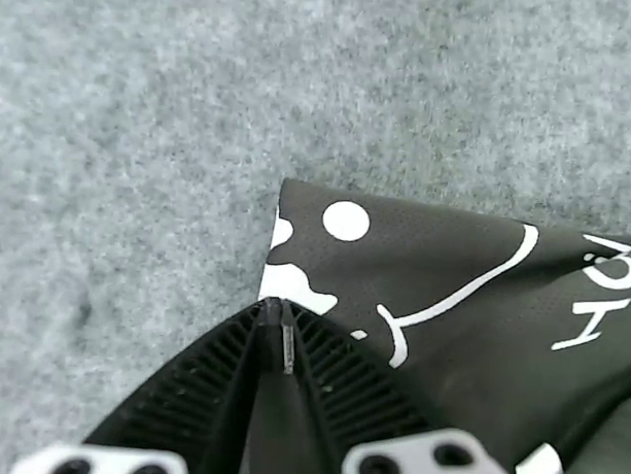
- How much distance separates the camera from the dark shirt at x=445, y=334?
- 5.5 inches or so.
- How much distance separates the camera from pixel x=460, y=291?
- 5.5 inches or so.
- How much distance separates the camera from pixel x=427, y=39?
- 6.1 inches or so.
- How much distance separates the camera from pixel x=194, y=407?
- 3.6 inches or so.
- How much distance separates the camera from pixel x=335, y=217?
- 5.0 inches or so.
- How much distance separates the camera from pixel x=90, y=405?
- 5.5 inches or so.
